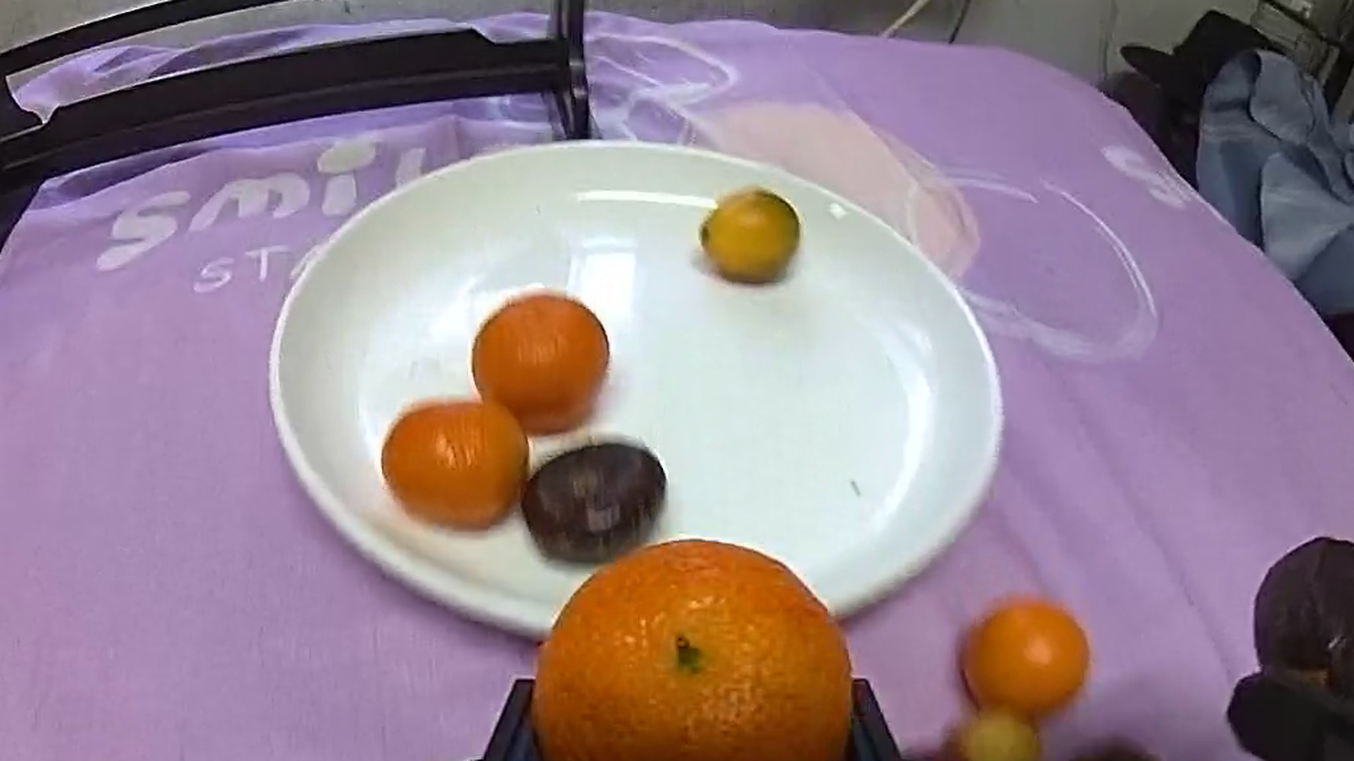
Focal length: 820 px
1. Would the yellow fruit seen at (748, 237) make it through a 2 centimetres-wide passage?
No.
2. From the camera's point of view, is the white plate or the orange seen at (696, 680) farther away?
The white plate is the more distant one.
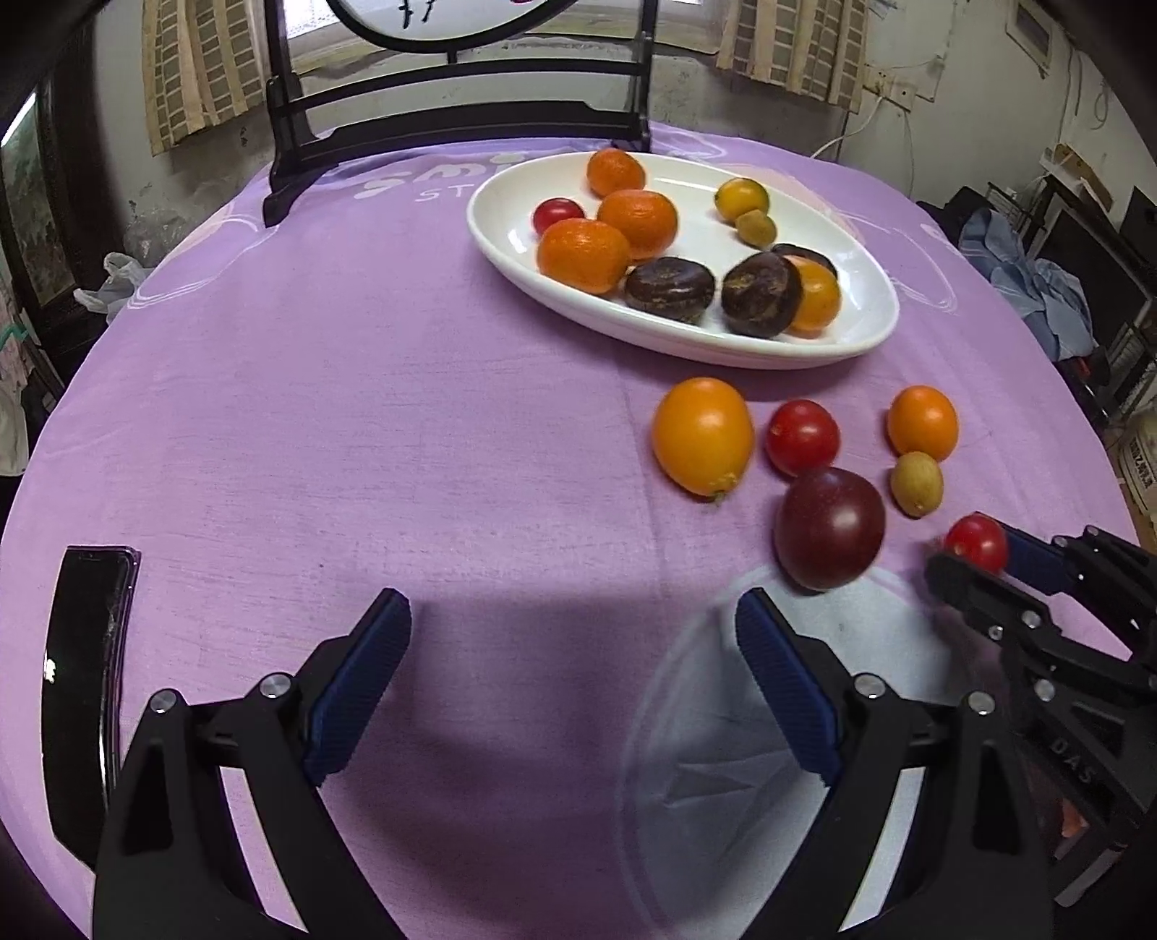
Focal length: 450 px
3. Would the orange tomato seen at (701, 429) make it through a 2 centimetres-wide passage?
No.
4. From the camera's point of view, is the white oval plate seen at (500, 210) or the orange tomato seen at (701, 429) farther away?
The white oval plate is the more distant one.
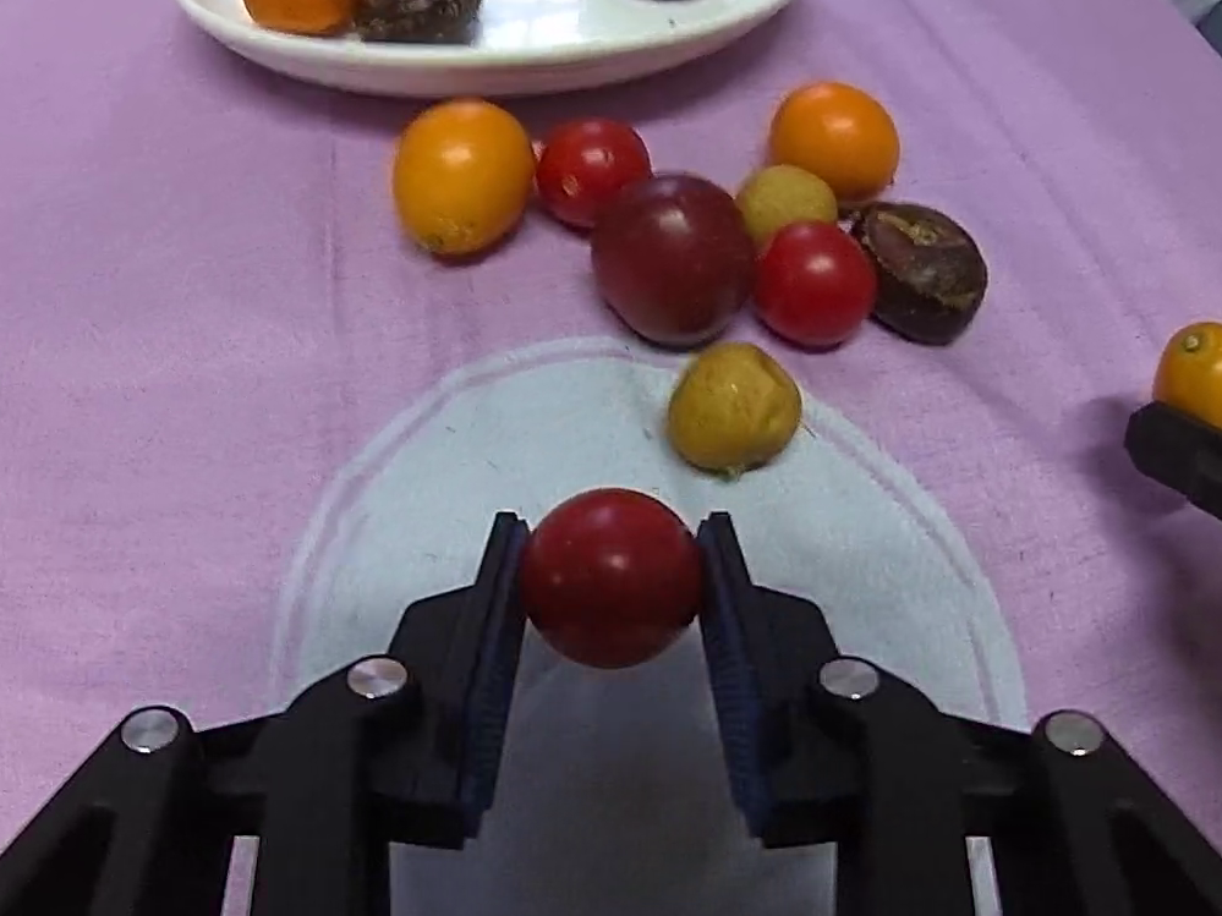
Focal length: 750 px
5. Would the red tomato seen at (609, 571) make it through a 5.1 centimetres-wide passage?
Yes.
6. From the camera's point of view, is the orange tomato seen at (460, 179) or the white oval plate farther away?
The white oval plate is the more distant one.
